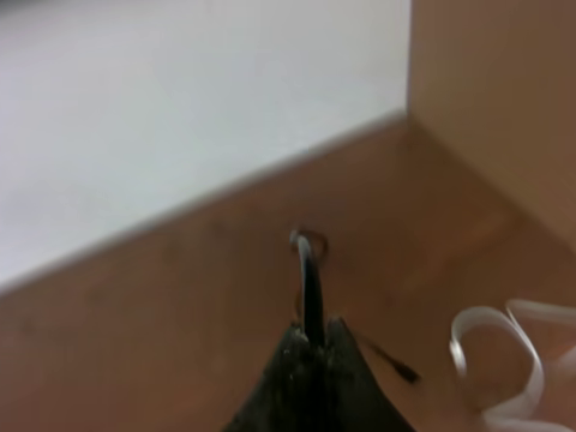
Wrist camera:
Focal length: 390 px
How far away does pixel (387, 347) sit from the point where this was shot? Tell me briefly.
Approximately 0.524 m.
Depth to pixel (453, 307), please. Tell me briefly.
Close to 0.543 m.
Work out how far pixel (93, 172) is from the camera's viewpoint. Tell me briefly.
Depth: 0.616 m.
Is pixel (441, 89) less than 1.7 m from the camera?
yes
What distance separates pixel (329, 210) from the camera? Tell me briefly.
That's 0.690 m.
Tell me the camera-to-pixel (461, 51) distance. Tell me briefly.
Depth: 0.609 m.
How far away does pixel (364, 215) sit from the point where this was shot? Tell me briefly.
I'd estimate 0.673 m.
